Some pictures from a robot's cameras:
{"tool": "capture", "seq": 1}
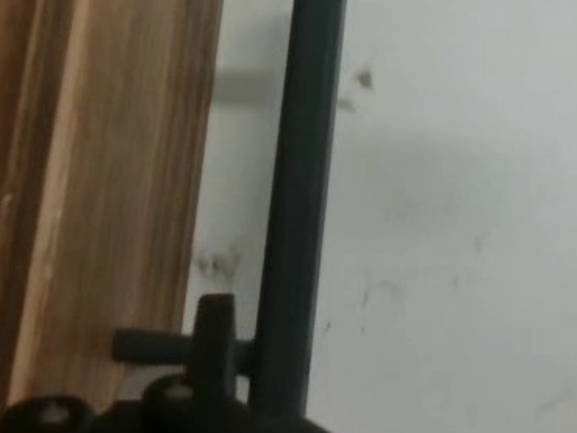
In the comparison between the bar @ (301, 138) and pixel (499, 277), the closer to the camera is the bar @ (301, 138).
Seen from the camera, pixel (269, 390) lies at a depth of 10.5 inches.
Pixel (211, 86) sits 14.2 inches from the camera.
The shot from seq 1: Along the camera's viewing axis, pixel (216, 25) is 14.0 inches out.
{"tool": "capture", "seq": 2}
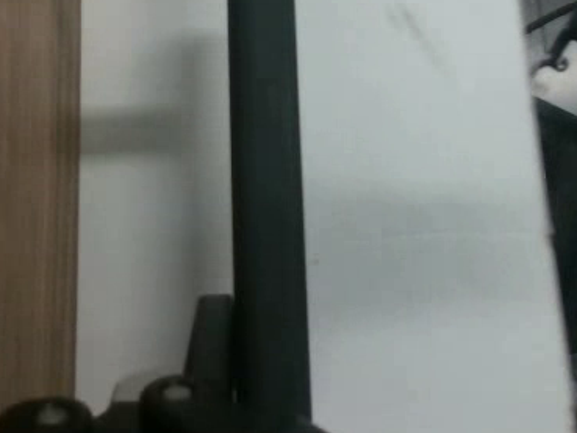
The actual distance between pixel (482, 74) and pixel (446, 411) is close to 4.0 inches.
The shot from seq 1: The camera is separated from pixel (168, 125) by 12.1 inches.
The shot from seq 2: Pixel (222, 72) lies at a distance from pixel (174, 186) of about 1.5 inches.
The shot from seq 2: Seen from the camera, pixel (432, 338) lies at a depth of 10.8 inches.
